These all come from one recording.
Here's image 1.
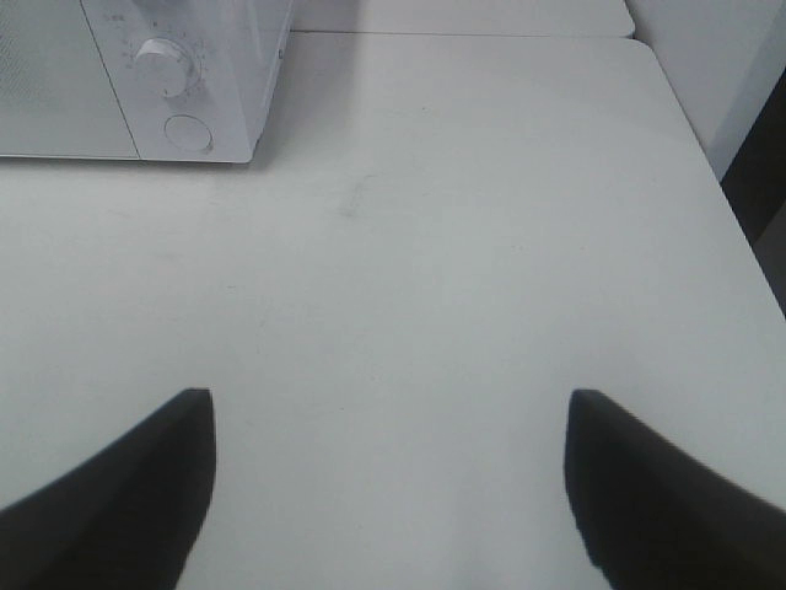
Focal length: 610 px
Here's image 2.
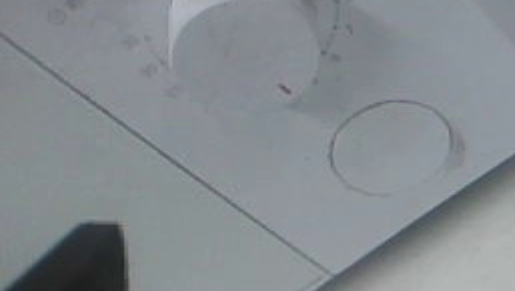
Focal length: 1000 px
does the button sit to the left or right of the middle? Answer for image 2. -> right
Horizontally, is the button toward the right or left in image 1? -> left
